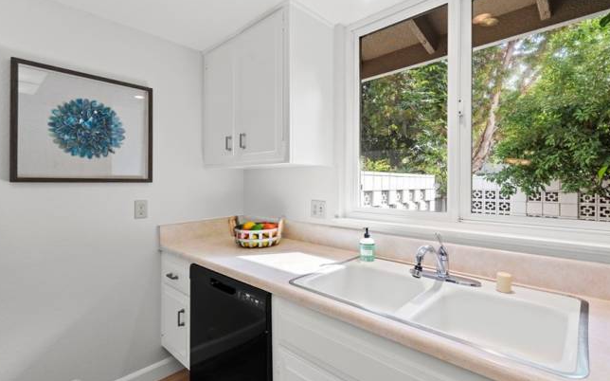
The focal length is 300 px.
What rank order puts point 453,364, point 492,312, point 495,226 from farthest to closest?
point 495,226, point 492,312, point 453,364

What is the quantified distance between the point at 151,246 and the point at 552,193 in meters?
2.12

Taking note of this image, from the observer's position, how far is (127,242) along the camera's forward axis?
1.79 metres

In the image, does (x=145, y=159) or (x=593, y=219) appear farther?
(x=145, y=159)

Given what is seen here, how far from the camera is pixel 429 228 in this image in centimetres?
146

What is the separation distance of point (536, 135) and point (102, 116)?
2139 millimetres

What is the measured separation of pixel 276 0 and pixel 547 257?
167 centimetres

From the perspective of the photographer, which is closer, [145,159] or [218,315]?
[218,315]

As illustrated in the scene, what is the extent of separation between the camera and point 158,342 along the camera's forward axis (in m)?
1.95

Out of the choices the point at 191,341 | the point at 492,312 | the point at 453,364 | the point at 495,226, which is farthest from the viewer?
the point at 191,341

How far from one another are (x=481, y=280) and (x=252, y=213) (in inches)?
62.4

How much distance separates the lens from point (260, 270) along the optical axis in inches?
54.1

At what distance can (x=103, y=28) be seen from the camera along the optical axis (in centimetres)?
166

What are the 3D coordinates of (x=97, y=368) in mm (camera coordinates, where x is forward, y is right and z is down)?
(1695, -1151, 980)

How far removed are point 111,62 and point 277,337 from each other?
1723mm

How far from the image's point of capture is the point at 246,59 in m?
1.76

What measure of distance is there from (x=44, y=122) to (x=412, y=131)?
1880 millimetres

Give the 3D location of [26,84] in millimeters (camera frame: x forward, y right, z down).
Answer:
(1409, -1329, -506)

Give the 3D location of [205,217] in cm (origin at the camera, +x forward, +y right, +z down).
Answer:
(215, -72, 19)

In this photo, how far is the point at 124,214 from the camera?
5.81 ft

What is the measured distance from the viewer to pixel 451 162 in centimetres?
146

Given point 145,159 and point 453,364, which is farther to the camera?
point 145,159

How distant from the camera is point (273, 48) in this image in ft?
5.25
